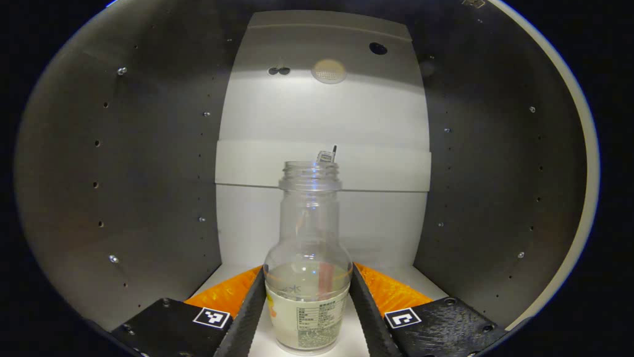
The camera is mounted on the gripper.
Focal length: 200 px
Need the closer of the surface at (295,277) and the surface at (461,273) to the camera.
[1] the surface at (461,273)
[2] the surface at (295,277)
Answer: [2]
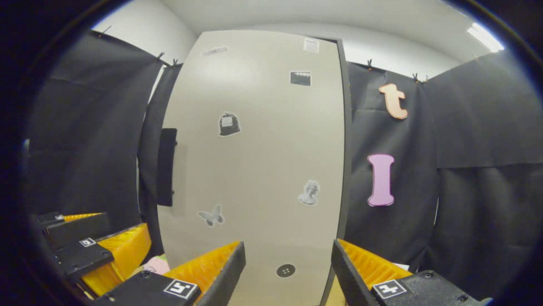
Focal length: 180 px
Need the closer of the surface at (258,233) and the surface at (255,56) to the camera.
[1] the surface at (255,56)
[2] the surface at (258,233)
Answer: [2]
